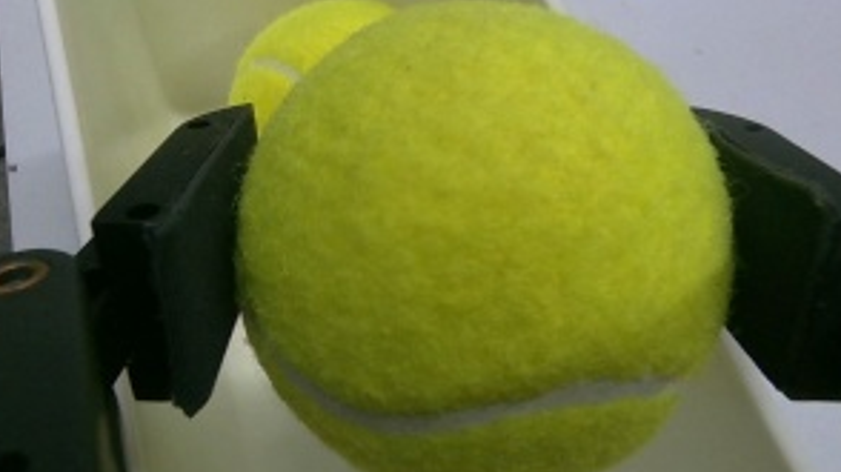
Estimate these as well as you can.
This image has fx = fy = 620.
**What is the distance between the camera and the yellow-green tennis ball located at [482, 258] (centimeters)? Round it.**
roughly 7 centimeters

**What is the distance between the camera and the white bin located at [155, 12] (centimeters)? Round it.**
roughly 18 centimeters

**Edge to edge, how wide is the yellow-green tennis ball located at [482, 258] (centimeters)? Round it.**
roughly 6 centimeters

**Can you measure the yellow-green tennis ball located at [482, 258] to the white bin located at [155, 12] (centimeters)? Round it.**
roughly 15 centimeters

